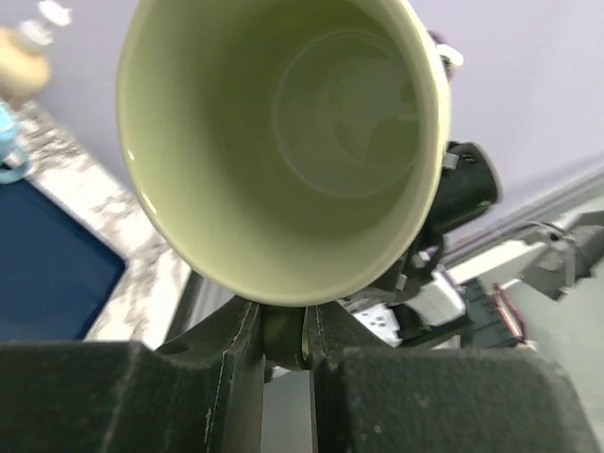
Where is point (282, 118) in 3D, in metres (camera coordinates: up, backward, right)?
(0.047, -0.155, -0.009)

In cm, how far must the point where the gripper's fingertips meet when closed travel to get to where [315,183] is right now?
4.2

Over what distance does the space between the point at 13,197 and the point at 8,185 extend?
0.018 m

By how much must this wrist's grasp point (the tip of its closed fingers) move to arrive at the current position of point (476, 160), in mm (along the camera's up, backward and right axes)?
(73, -135, 139)

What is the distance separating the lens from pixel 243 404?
0.083m

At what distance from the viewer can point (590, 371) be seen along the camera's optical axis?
6.313 ft

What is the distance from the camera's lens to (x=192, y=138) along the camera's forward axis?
0.132 metres

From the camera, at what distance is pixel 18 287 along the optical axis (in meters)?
0.411

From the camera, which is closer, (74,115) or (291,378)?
(74,115)

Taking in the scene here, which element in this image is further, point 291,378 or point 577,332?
point 577,332

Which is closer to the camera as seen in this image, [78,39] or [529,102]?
[78,39]

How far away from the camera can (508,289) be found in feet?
8.082

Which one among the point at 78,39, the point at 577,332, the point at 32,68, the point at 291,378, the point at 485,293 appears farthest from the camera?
the point at 485,293

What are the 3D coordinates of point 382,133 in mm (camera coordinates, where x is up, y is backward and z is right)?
(36, -137, 29)

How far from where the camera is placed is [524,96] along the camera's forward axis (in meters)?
0.617

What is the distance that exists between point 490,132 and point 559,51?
150mm

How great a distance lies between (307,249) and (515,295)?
106.77 inches

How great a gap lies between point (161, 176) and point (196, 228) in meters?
0.020

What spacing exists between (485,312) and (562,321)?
418mm

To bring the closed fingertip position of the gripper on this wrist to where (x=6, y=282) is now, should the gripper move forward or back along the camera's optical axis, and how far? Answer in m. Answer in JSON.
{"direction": "forward", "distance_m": 0.254}

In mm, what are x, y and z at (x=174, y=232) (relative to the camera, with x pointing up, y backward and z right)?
(0, -112, -39)

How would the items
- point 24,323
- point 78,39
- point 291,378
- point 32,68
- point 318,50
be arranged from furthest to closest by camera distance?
point 291,378 > point 78,39 > point 32,68 > point 24,323 > point 318,50

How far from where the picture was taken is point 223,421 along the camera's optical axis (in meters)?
0.064

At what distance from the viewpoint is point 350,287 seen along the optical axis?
0.096 m

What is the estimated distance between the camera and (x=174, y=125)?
123 millimetres

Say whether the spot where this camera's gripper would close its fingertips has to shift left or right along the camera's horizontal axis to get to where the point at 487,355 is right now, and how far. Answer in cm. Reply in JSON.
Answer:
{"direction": "right", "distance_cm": 2.3}

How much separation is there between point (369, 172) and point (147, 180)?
0.270 feet
